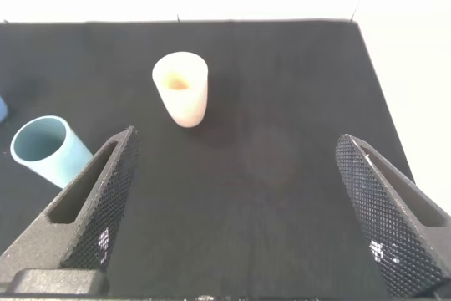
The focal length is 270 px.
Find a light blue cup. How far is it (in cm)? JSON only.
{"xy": [62, 158], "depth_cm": 34.0}
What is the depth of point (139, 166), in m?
0.43
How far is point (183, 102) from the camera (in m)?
0.39
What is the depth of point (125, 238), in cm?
37.9
